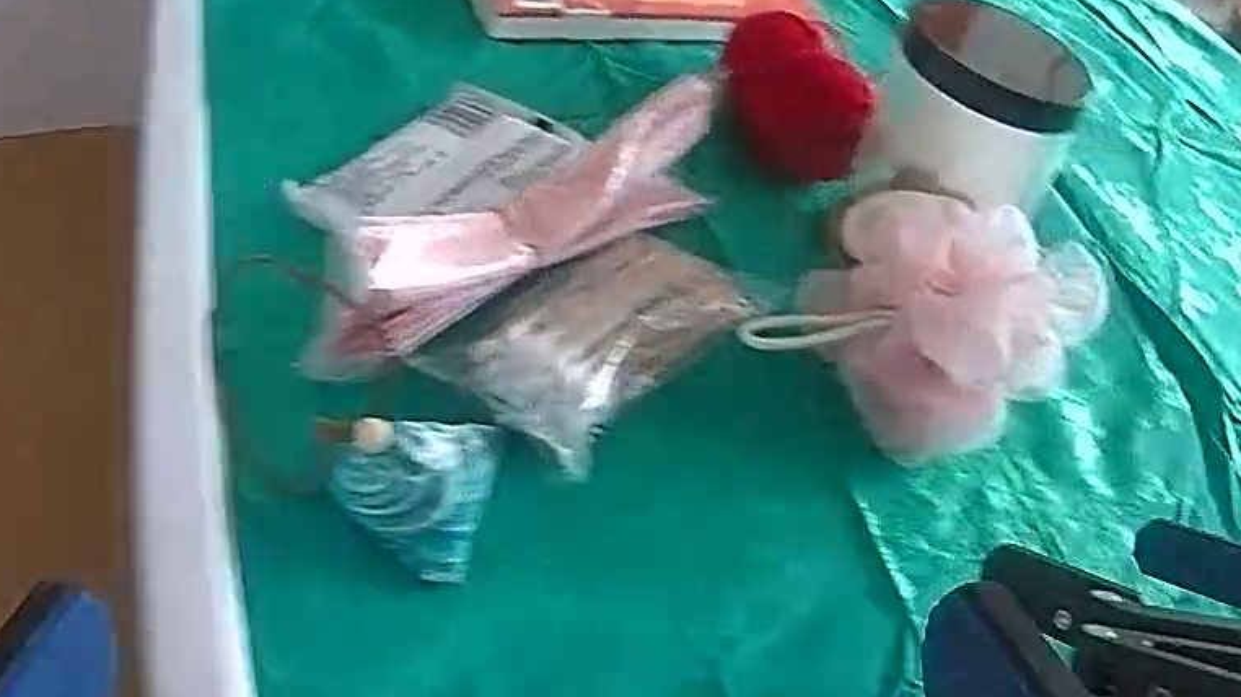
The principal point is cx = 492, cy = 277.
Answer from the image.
<question>How is the pink wrapped packet positioned relative to the camera? Give its x, y, z in centimeters, where the axes are x right, y down, z forward.</question>
<answer>(-0.4, -2.0, 34.0)</answer>
<question>Find the pink bath pouf in the camera frame (x right, y down, z forward) and report its coordinates in centimeters.</question>
<answer>(14.5, 0.5, 31.2)</answer>
<question>Roughly where is the small blue pouch relative to the camera, in centimeters? Use x right, y down, z forward for the axes and give x, y, z.</question>
<answer>(-2.6, 5.3, 27.2)</answer>
